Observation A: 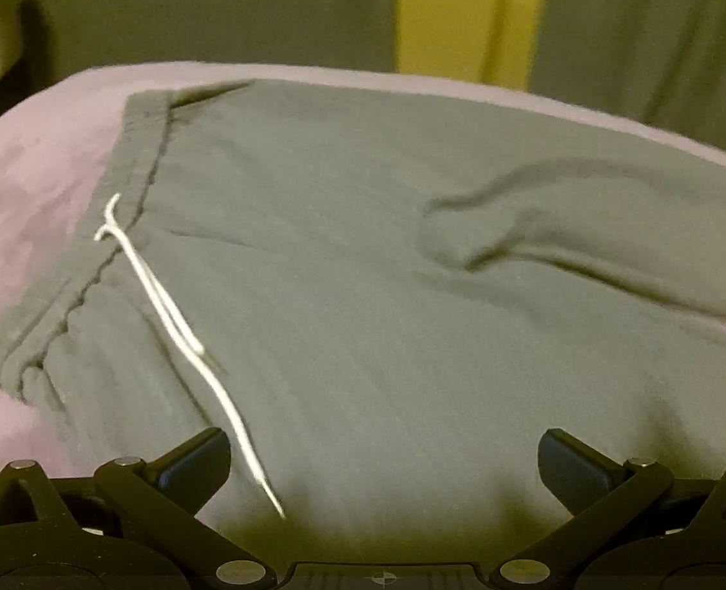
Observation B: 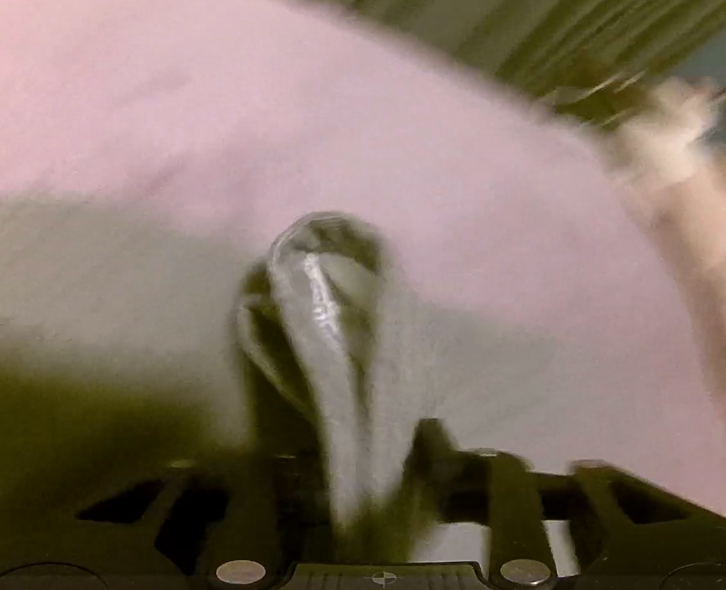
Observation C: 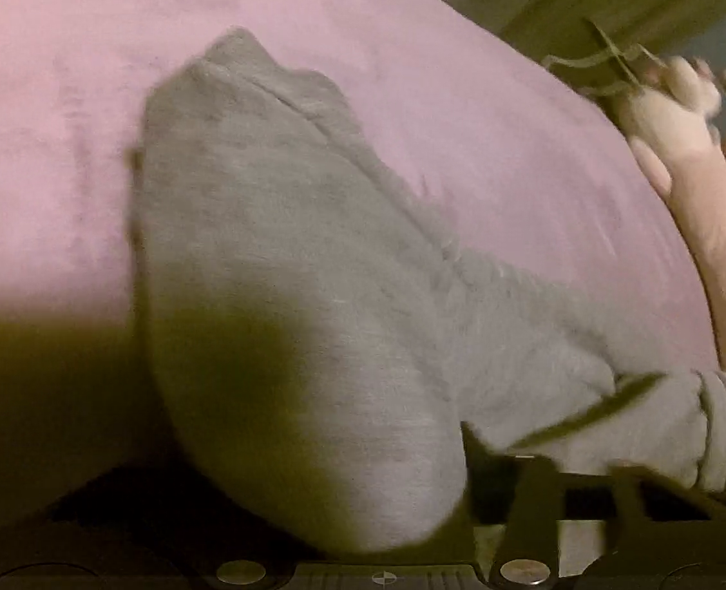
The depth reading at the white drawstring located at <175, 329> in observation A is 242 mm.
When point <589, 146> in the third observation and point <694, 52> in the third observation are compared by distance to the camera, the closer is point <589, 146> in the third observation.
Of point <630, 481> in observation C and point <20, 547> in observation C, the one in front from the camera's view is point <20, 547> in observation C.
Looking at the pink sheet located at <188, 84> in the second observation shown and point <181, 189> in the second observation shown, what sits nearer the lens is point <181, 189> in the second observation shown.
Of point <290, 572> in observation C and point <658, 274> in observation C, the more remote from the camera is point <658, 274> in observation C.
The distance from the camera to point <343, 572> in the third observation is 60 mm.
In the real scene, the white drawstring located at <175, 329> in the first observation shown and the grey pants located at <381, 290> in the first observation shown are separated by 113 mm, point to point.
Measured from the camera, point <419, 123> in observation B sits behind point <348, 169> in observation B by 75 mm.
